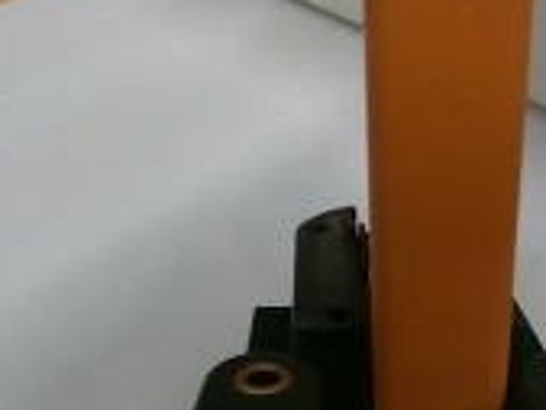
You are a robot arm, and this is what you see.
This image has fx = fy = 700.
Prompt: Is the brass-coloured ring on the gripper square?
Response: No, it's round.

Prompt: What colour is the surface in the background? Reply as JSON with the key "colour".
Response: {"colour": "white"}

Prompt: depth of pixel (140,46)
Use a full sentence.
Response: The depth of pixel (140,46) is 13.7 inches.

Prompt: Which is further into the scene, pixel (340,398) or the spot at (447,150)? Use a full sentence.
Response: When pixel (340,398) and the spot at (447,150) are compared by camera distance, the farther is pixel (340,398).

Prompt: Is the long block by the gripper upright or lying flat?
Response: It is upright.

